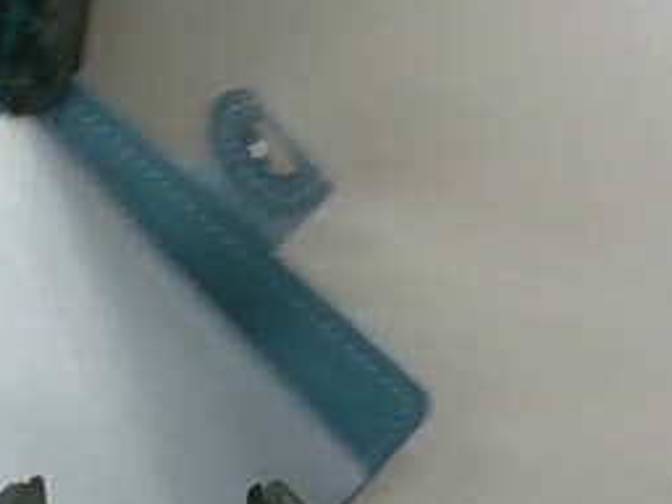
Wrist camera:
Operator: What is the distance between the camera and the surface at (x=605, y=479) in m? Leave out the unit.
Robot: 0.246
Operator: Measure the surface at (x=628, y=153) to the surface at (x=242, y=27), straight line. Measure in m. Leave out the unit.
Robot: 0.090
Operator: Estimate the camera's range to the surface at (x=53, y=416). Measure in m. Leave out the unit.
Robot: 0.195
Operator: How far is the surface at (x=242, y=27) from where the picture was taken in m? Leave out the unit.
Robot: 0.239
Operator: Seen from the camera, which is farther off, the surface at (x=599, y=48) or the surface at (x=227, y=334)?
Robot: surface at (x=599, y=48)
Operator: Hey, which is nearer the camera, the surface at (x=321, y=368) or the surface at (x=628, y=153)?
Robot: surface at (x=321, y=368)
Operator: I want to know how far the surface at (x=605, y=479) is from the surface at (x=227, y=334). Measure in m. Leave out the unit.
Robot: 0.091
